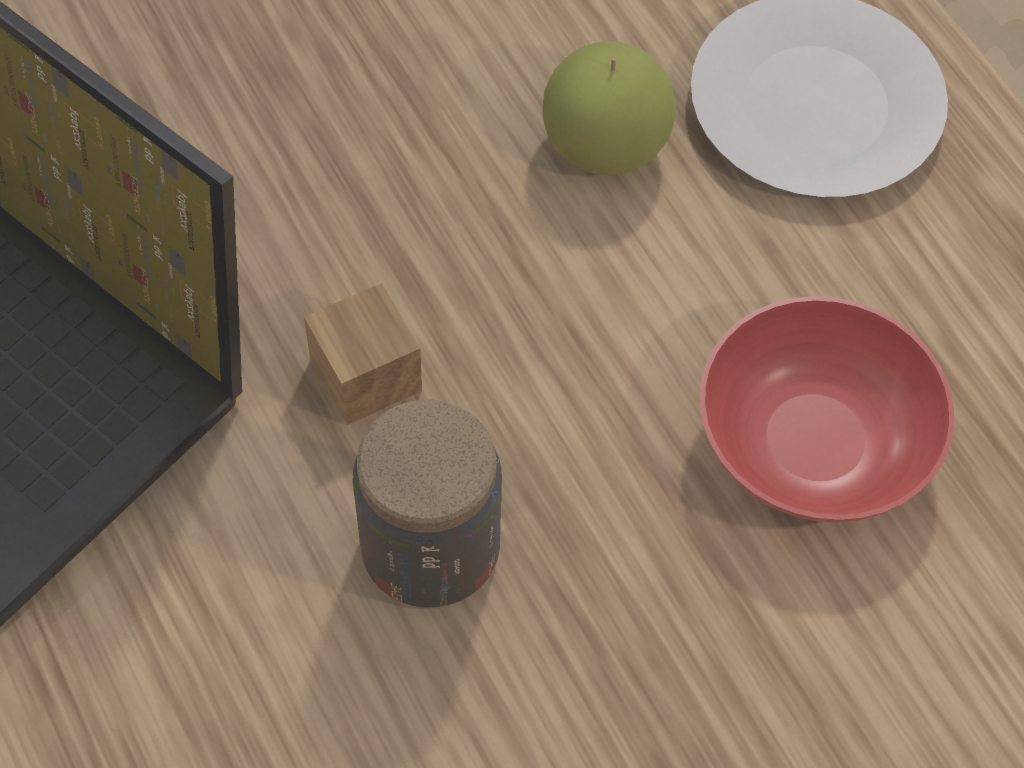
The picture puts the jar at (x=428, y=503) at a depth of 99.9 centimetres.
From the viewpoint of this photo, the spot at pixel (x=44, y=517) is 109.9 centimetres away.
In this image, the depth of the bowl at (x=826, y=409) is roughly 115.2 centimetres.
The camera sees the cube at (x=364, y=353) at a depth of 111.2 centimetres.
From the viewpoint of this photo, the plate at (x=819, y=95) is 126.7 centimetres away.
The estimated distance from the spot at pixel (x=711, y=404) to the jar at (x=428, y=503) is 20.7 centimetres.
The 3D distance between the cube at (x=364, y=353) and the plate at (x=819, y=95) comes to 36.6 centimetres.
